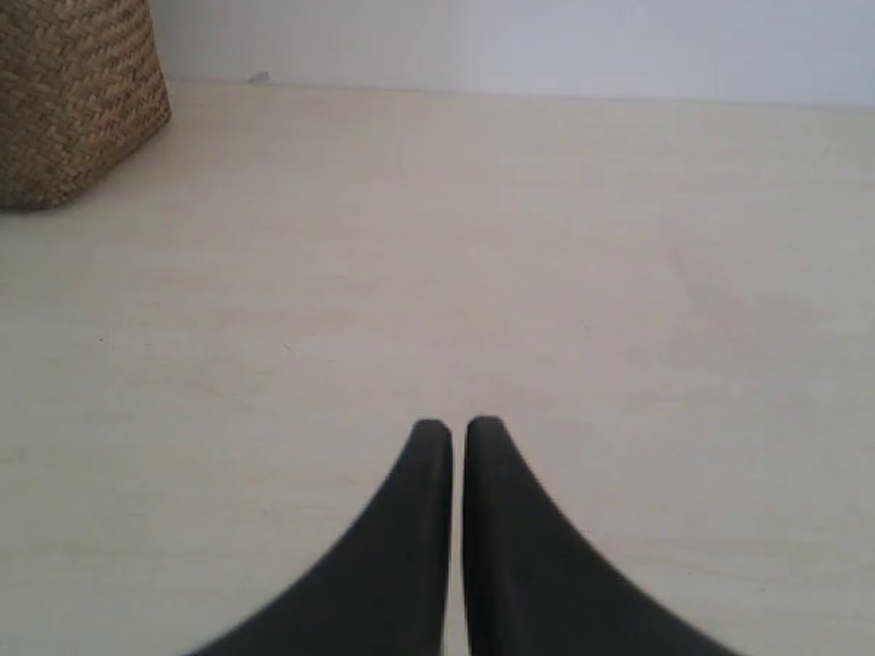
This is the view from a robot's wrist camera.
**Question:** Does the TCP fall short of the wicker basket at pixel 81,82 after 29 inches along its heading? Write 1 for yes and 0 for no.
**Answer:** 0

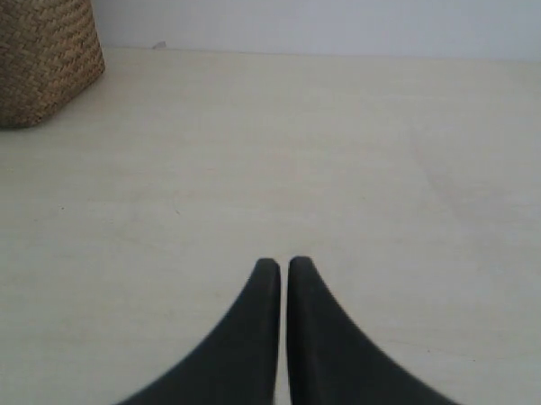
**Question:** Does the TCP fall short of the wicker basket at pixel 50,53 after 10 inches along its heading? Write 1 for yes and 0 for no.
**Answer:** 1

